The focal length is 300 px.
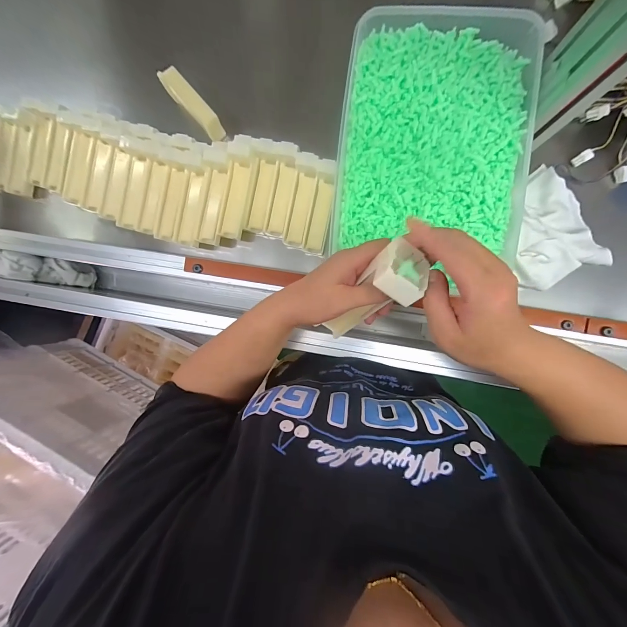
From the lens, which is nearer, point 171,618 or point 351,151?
point 171,618

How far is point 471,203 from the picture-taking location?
16.31 inches

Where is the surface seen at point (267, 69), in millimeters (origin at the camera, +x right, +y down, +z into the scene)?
(-277, -1456, 1772)

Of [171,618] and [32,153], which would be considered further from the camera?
[32,153]

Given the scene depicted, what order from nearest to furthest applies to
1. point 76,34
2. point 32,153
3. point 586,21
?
point 586,21
point 32,153
point 76,34

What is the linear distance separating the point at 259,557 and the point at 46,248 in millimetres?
530

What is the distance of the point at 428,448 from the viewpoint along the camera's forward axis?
24.0 centimetres

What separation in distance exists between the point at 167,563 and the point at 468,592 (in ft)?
0.534

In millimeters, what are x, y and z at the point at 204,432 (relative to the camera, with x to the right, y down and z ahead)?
(-90, 98, 245)

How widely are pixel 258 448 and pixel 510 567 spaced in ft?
0.557

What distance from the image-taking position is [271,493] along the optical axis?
0.624 feet

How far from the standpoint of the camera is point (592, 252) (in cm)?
45.5

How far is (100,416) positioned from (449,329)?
58.8 cm

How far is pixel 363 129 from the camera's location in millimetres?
427

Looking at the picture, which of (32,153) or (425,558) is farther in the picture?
(32,153)

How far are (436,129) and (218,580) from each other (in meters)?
0.521

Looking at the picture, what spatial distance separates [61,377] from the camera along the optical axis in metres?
0.560

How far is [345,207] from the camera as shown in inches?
18.32

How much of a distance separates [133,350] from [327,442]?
3.078ft

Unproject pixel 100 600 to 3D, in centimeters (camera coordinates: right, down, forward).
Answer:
(-9.9, 13.4, 13.8)

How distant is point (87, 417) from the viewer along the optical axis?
1.662ft

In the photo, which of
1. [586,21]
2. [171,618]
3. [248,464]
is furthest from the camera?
[586,21]

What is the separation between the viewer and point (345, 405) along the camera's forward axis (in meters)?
0.271
